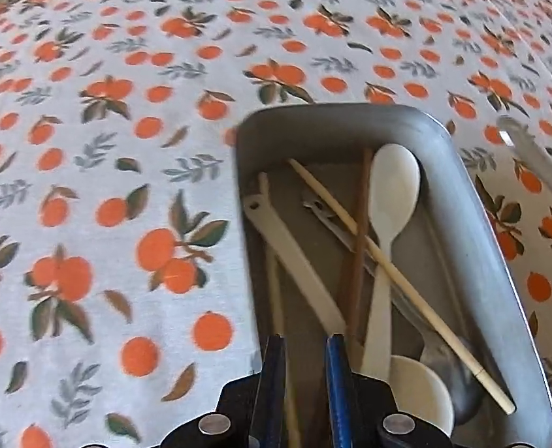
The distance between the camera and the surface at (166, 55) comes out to 32.6 cm.
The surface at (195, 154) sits 26.4 cm from the camera.
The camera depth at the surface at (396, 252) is 23.0 cm.
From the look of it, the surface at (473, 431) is 17.5 cm from the camera.
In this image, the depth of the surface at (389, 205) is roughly 23.2 cm.
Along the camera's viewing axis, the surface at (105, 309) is 20.5 cm out.
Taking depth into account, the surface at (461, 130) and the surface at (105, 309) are 28.6 cm apart.
